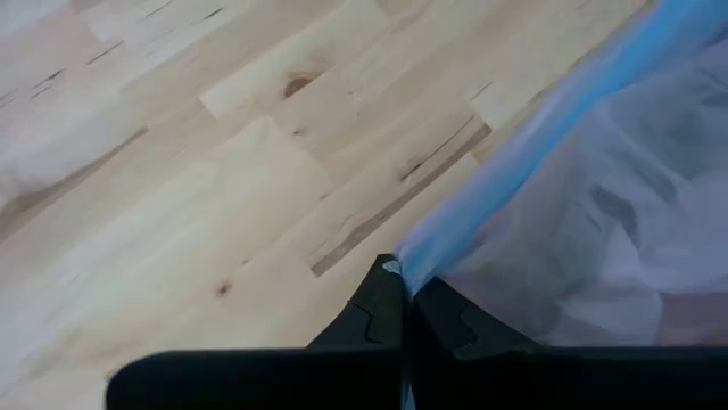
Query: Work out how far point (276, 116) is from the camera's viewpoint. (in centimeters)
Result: approx. 30.7 cm
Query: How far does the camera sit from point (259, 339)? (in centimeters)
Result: approx. 27.2 cm
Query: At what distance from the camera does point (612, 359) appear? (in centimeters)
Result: approx. 3.5 cm
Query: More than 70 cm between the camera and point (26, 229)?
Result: no
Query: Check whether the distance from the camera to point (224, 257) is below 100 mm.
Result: no
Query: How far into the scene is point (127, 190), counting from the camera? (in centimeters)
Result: approx. 28.1 cm
